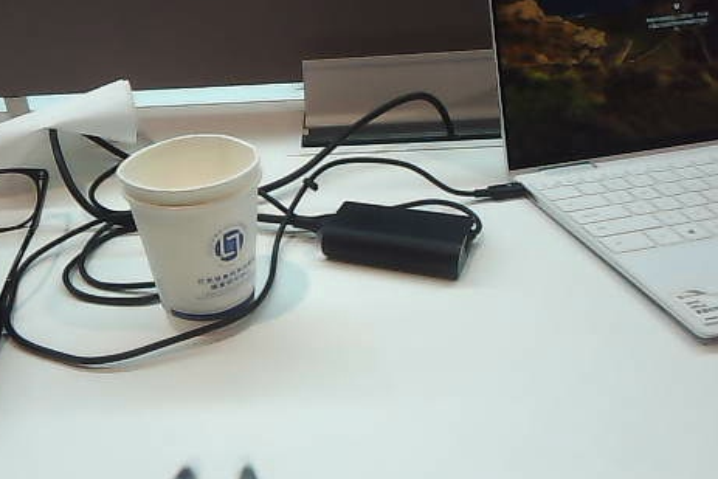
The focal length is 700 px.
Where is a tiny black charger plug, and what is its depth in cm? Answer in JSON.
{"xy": [424, 242], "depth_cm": 43.1}
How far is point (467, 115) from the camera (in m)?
0.68
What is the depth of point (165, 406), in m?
0.35
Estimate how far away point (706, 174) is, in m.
0.51
